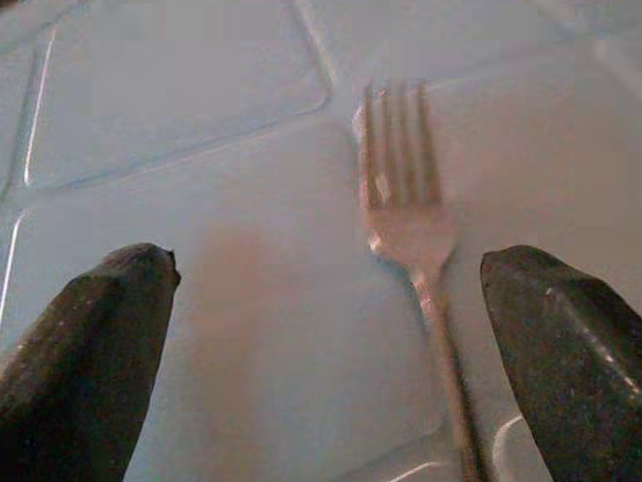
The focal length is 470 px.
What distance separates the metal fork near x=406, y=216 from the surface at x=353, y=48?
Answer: 3 inches
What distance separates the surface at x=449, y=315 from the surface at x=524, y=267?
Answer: 1 inch
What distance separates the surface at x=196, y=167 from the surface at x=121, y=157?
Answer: 1 inch
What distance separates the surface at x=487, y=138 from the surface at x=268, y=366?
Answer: 4 inches
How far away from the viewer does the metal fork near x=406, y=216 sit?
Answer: 5 inches
